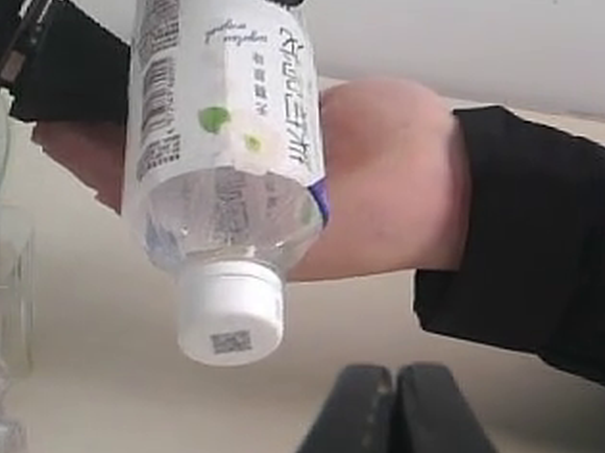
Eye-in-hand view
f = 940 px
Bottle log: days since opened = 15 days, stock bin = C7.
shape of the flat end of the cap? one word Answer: round
In this picture, how far from the camera is pixel (33, 83) (centimeters)? Format: JSON Answer: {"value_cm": 31.7}
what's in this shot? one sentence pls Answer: A clear bottle with a white label and white cap is tilted cap-down in front of a person's bare forearm and black sleeve, with dark gripper tips at the bottom edge.
Which is further into the scene, pixel (534, 294) or pixel (79, 304)? Format: JSON Answer: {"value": "pixel (79, 304)"}
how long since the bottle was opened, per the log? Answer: 15 days
the depth at pixel (532, 292) (centimeters)? Format: JSON Answer: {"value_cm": 31.7}
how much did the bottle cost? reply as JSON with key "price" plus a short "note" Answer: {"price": null, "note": "can't tell the price from the photo"}
how about the held bottle at pixel (227, 121), is it farther than 20 centimetres from the camera
Format: JSON Answer: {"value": true}
